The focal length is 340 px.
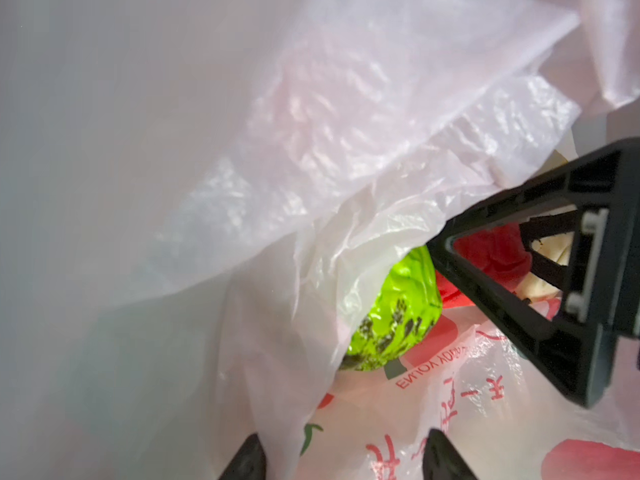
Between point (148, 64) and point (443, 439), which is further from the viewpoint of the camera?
point (148, 64)

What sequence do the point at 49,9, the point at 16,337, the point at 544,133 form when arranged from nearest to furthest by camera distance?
the point at 544,133 < the point at 16,337 < the point at 49,9

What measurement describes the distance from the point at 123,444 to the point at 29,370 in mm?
36

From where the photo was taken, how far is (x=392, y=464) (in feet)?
0.377

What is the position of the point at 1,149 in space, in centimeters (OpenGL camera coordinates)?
(-10.0, 2.7, -11.6)

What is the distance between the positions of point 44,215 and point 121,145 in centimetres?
3.4

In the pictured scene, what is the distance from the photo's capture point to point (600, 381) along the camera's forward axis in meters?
0.097

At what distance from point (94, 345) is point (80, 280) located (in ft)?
0.068

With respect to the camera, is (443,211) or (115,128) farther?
(115,128)

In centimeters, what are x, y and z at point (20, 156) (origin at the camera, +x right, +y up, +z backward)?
(-9.6, 2.5, -11.8)

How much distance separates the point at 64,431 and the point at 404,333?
0.372 feet

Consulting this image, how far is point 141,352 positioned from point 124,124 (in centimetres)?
7.9

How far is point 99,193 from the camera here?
127mm

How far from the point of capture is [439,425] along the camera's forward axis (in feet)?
0.459

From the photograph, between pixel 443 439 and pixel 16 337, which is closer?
pixel 443 439

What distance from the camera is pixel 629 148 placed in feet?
0.268

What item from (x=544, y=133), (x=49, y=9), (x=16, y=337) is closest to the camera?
(x=544, y=133)

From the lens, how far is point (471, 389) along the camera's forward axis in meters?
0.169

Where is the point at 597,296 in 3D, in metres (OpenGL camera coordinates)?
(0.082, -0.016, -0.093)

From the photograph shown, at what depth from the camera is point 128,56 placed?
14.1cm

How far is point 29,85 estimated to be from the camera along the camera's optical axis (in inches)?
4.84

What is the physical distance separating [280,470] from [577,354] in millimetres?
97

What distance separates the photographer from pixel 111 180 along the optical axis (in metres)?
0.130
